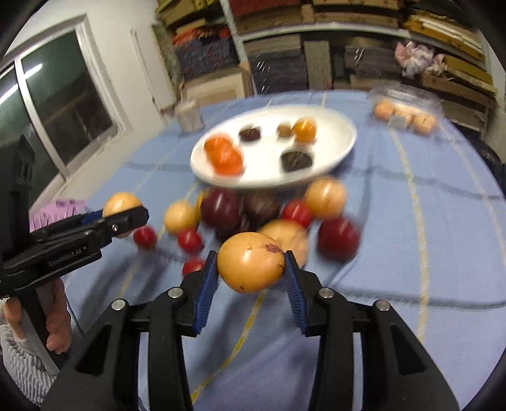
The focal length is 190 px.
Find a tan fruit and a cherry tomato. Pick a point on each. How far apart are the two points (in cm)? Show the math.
Tan fruit: at (250, 259), depth ≈ 10.3 cm
Cherry tomato: at (297, 211), depth ≈ 17.1 cm
Difference across the image ≈ 4.9 cm
Depth difference = 17.1 - 10.3 = 6.8 cm
Straight-line distance = sqrt(difference across the image^2 + depth difference^2) = sqrt(4.9^2 + 6.8^2) = 8.4 cm
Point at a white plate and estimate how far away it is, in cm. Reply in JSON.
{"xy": [336, 133], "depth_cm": 27.0}
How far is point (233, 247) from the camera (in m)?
0.109
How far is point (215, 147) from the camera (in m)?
0.278
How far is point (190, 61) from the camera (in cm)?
124.7
